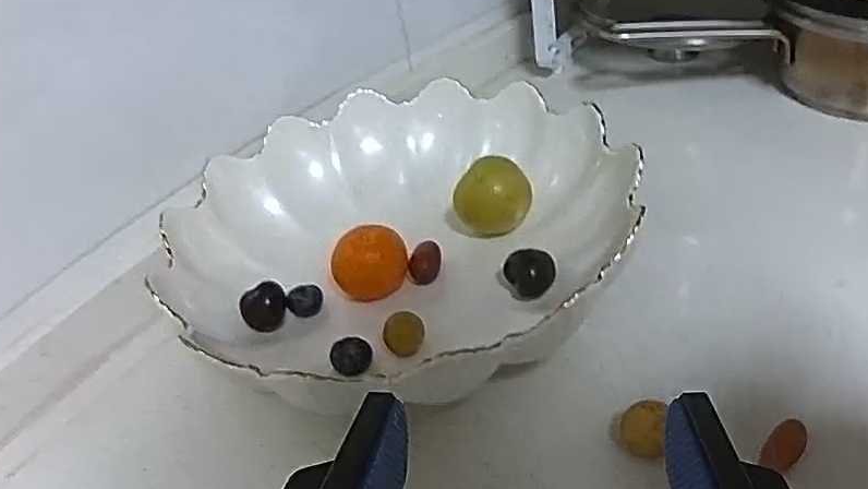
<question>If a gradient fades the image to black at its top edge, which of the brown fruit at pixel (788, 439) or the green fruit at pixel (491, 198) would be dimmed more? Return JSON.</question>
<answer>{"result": "the green fruit"}</answer>
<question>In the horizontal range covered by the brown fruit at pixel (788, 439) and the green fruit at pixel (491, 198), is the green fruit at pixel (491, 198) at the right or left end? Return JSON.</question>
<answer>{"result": "left"}</answer>
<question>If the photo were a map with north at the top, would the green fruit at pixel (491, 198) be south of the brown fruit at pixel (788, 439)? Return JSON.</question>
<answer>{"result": "no"}</answer>
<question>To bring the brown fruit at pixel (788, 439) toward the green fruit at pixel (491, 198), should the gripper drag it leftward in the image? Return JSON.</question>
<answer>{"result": "yes"}</answer>
